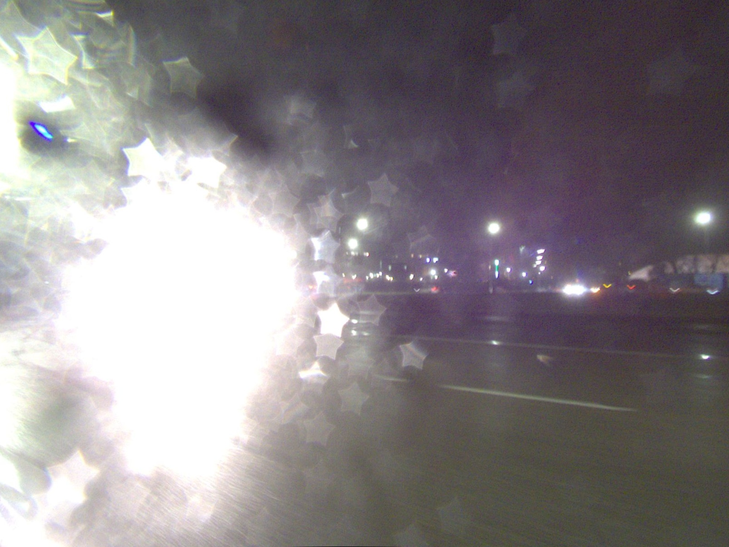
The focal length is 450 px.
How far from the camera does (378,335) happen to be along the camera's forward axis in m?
12.3

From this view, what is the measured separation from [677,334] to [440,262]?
6780 centimetres

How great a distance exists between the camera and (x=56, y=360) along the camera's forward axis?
8843 mm

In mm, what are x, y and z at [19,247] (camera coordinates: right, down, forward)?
(-25268, -1835, 32482)

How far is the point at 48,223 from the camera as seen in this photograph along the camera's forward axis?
108ft

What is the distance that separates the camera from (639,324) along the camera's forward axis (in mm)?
13203

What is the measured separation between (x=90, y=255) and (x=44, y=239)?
13570 mm

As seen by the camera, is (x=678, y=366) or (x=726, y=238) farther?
(x=726, y=238)

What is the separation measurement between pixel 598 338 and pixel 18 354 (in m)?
13.1

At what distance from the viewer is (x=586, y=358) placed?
8248mm

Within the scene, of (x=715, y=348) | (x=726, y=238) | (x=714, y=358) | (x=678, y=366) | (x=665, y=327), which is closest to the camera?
(x=678, y=366)

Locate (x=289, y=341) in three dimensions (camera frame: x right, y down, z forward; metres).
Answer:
(-1.85, 1.61, 11.03)

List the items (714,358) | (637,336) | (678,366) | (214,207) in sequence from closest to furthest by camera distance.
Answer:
1. (678,366)
2. (714,358)
3. (637,336)
4. (214,207)

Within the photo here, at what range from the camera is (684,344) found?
32.0ft

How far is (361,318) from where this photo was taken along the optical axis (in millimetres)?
18023

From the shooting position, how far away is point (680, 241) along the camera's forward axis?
75.3 meters

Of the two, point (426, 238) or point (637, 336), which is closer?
point (637, 336)

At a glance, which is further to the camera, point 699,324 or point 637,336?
point 699,324

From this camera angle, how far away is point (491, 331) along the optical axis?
12357 mm

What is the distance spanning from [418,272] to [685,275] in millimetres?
43250

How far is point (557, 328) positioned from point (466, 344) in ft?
14.4

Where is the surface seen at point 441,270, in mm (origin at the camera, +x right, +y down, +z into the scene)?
(13220, -400, 79052)

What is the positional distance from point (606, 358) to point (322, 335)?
266 inches
